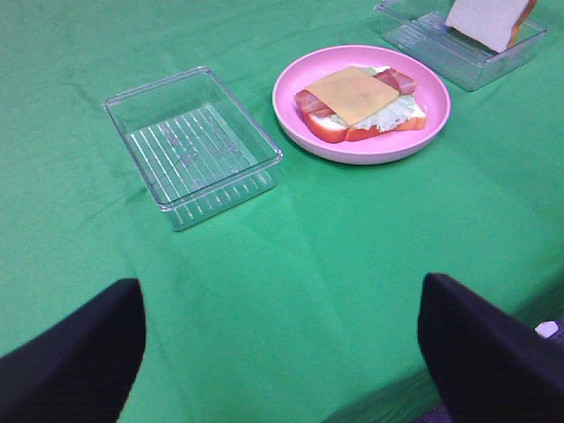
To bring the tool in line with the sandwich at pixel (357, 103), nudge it right.
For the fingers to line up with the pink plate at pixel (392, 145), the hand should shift 135 millimeters to the right.
